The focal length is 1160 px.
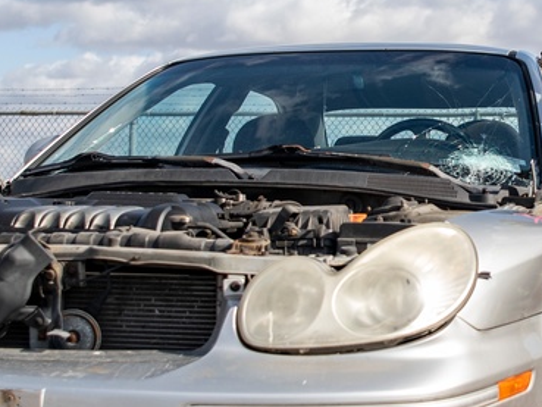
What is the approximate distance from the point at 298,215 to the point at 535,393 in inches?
29.6

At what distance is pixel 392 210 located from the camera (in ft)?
9.62

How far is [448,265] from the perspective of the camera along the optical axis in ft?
7.81

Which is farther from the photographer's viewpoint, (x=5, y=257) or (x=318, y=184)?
(x=318, y=184)

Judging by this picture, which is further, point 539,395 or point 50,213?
point 50,213

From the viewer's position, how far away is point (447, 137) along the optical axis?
145 inches

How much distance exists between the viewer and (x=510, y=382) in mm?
2377

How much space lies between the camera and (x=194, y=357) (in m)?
2.35

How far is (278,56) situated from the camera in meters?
4.27

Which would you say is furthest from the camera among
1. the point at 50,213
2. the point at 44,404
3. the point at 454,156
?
the point at 454,156

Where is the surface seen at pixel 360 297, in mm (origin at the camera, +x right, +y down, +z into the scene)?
(180, 187, 2342)

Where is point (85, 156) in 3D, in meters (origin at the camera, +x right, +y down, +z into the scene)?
(-0.59, -0.15, 3.81)

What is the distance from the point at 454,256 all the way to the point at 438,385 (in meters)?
0.29

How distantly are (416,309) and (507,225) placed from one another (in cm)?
46

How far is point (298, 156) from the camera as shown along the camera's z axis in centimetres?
353

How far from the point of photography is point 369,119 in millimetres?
3888

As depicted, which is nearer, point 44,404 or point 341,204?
point 44,404

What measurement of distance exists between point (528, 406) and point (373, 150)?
4.41 ft

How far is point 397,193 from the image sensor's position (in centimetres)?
318

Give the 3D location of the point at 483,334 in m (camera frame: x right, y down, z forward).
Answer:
(0.43, 0.26, 2.35)

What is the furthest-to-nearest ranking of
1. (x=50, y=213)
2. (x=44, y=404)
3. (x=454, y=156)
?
(x=454, y=156) → (x=50, y=213) → (x=44, y=404)

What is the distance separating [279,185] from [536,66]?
1221 mm

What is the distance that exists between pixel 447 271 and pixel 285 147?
4.15ft
